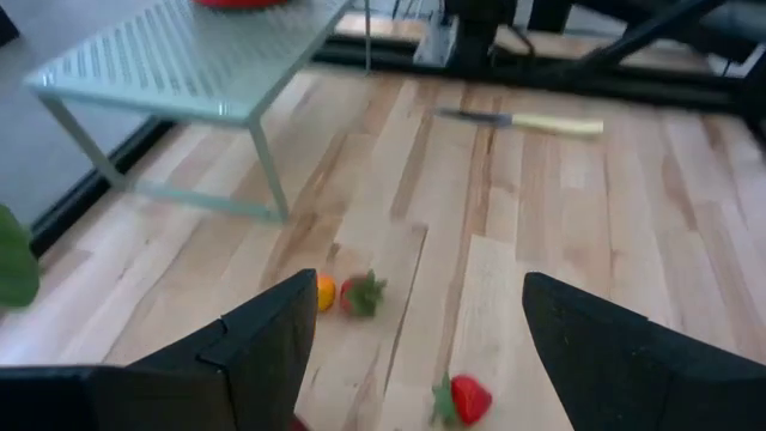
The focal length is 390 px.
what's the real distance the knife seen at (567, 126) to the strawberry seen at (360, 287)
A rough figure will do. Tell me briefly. That's roughly 13 inches.
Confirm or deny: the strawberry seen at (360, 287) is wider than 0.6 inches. Yes
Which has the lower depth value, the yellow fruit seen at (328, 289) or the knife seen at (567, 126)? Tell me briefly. The yellow fruit, by the look of it.
